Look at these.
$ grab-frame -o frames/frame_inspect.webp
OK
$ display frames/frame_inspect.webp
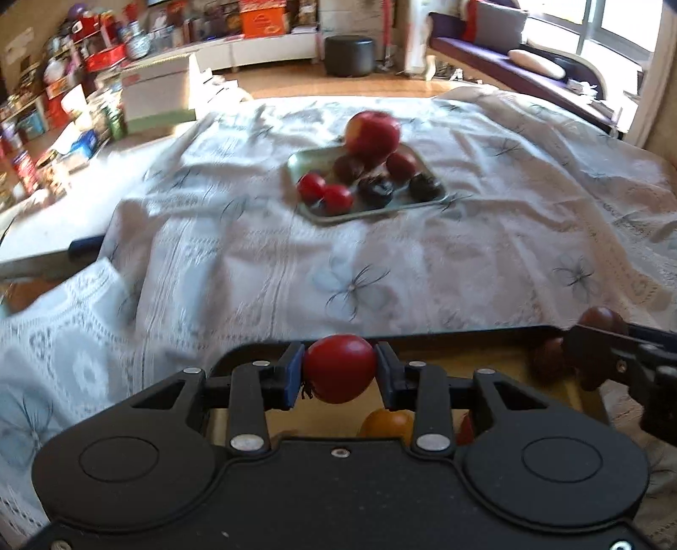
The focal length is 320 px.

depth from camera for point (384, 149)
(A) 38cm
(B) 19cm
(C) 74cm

A

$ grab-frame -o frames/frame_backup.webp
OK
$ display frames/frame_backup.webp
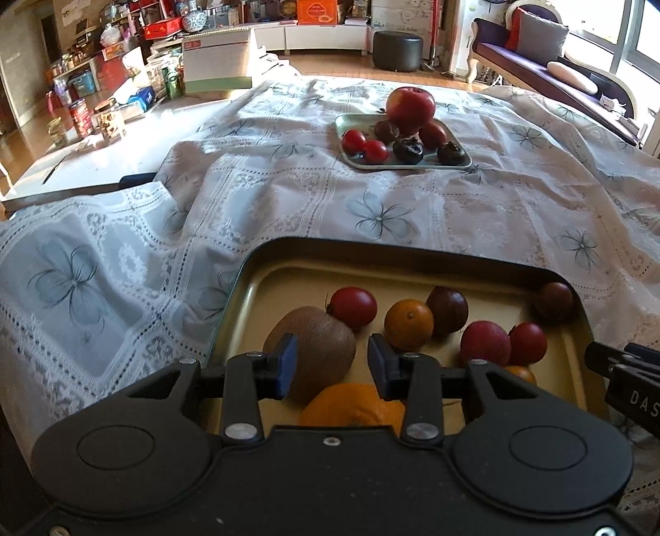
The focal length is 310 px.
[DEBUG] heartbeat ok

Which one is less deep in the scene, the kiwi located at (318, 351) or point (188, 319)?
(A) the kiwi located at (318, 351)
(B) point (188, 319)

A

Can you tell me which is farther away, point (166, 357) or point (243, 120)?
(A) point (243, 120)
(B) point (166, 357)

A

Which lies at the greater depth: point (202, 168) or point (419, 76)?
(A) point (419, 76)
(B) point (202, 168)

A

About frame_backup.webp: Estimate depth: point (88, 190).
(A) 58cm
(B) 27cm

A

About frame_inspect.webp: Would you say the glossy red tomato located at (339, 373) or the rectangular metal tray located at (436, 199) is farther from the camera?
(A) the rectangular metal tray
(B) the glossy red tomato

A

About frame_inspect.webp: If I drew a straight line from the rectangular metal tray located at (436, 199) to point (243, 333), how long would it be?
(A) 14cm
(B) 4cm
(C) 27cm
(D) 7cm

C

